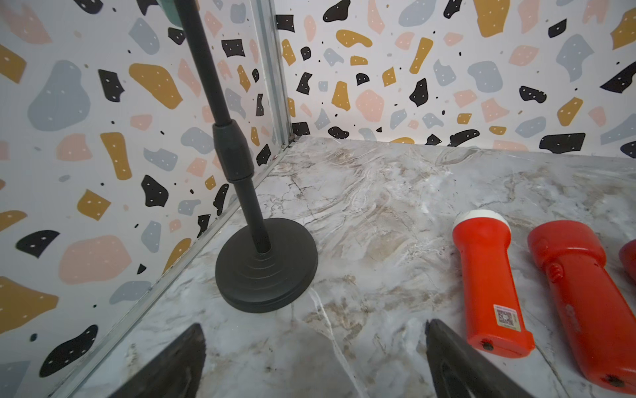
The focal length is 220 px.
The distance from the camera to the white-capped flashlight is 180 millimeters.
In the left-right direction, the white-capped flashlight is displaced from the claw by 142 millimeters to the right.
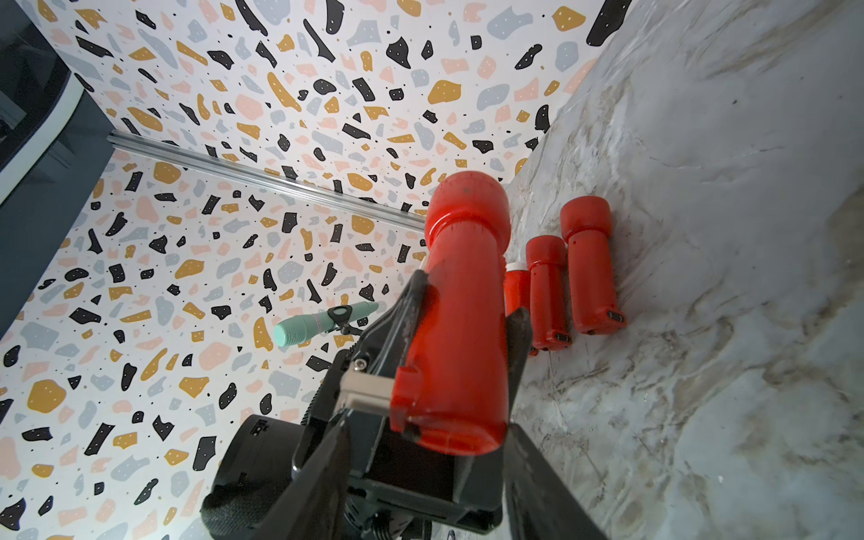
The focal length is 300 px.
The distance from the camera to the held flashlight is 102 millimeters.
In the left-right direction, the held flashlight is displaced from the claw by 11 millimeters to the right.
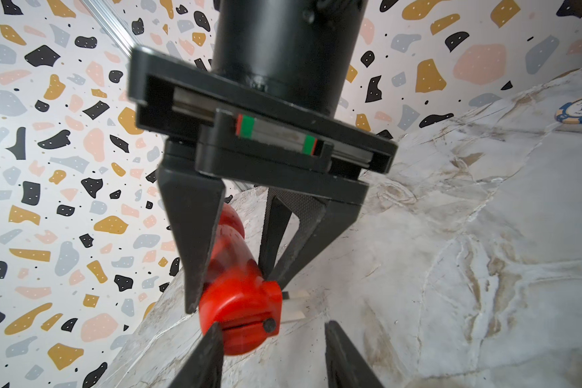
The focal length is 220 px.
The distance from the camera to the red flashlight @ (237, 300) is 95 millimeters.
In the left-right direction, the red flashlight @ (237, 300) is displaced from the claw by 15 millimeters to the left.
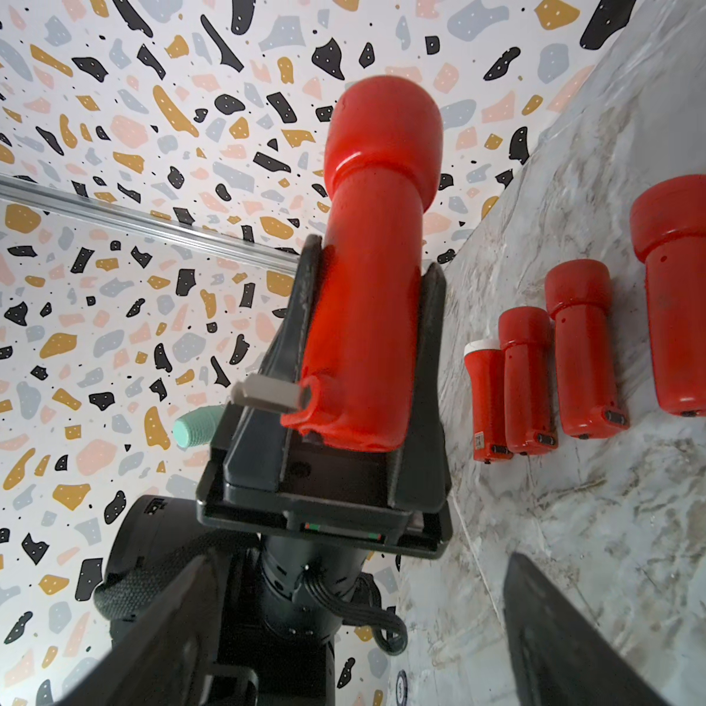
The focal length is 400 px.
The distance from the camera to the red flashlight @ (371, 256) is 123 millimeters.
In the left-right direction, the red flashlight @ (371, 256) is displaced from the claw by 3 millimeters to the right.
